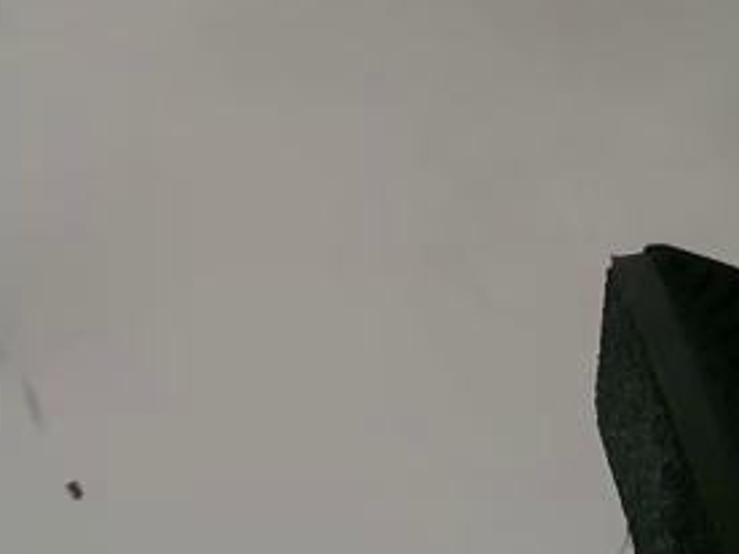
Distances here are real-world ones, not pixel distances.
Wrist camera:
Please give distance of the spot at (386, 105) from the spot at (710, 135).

12.7 centimetres

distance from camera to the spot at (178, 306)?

38.9 centimetres

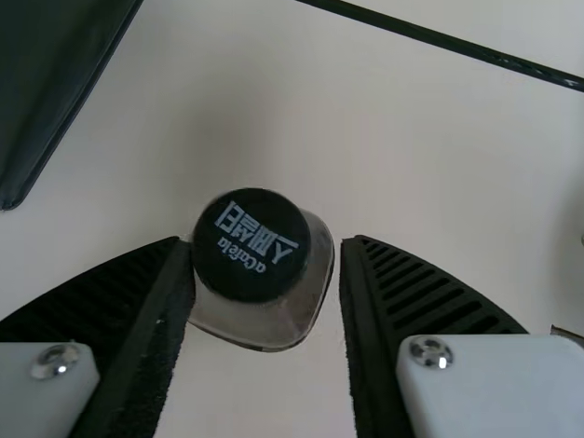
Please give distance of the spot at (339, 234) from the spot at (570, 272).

18.9 centimetres

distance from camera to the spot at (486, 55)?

33.7 centimetres

